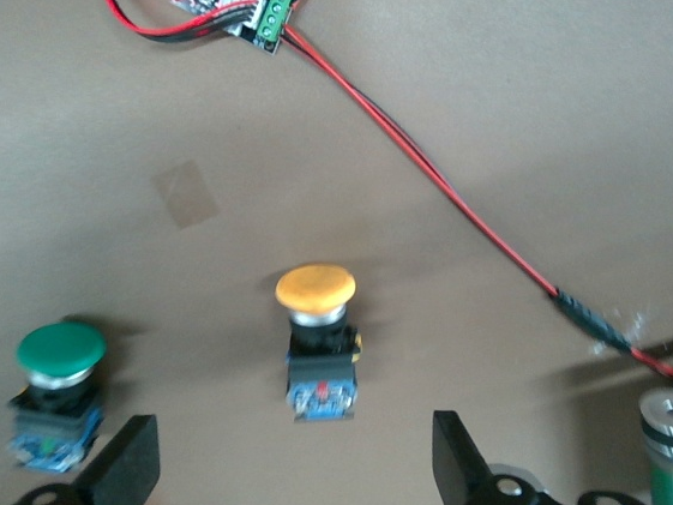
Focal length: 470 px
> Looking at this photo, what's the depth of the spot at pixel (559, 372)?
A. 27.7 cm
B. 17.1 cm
A
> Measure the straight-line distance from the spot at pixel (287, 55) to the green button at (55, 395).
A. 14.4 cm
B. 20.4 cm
B
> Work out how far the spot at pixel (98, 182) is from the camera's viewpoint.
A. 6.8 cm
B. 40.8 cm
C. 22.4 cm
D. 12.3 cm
C
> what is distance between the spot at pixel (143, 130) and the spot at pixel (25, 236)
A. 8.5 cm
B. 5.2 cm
A
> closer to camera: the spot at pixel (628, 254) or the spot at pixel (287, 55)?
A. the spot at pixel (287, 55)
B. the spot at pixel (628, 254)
A
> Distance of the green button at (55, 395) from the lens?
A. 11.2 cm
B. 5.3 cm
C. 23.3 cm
C
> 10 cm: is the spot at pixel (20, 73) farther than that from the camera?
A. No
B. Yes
B
